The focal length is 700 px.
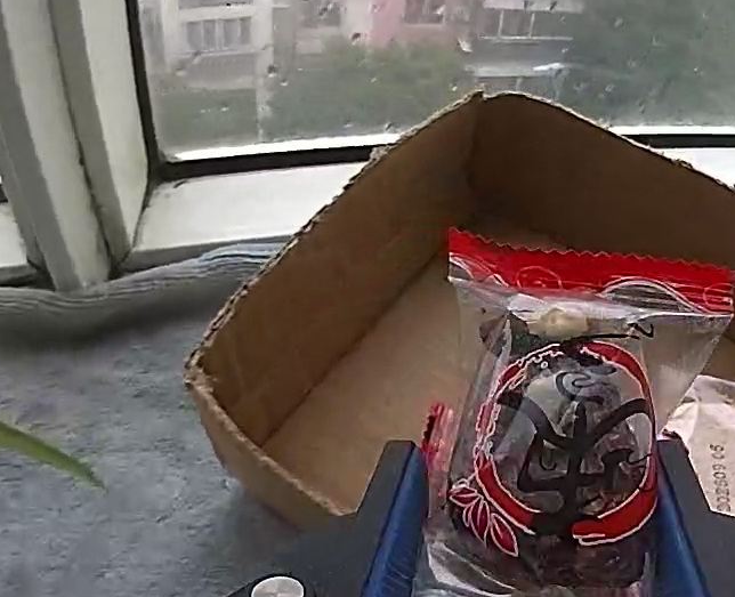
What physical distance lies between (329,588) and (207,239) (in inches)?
8.79

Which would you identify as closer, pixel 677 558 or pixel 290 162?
pixel 677 558

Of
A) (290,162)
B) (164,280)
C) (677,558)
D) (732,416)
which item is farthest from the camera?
(290,162)

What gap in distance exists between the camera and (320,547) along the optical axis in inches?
3.75

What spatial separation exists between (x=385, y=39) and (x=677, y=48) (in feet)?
0.467

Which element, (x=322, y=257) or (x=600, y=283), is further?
(x=322, y=257)

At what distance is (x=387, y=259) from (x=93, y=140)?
0.122 m

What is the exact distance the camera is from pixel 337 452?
22.9 cm

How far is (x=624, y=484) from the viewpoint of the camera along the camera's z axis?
102 mm

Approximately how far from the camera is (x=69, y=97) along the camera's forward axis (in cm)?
23.1

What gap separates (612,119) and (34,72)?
0.263m

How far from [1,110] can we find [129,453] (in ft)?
0.410

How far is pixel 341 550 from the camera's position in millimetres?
93

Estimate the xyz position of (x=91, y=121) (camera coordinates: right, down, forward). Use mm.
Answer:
(-105, -63, 242)

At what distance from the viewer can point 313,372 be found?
0.241 m

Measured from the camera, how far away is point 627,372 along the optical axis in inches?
4.34

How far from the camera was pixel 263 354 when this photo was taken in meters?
0.214

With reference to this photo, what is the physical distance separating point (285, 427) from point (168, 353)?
6.4 cm

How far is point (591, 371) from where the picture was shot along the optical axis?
0.362ft

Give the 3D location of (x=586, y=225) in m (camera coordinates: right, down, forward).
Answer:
(0.088, -0.030, 0.272)

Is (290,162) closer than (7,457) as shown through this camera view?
No

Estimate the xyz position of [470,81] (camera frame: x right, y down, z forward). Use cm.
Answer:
(4.4, -9.8, 30.3)

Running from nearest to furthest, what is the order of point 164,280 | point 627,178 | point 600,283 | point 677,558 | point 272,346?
point 677,558, point 600,283, point 272,346, point 627,178, point 164,280
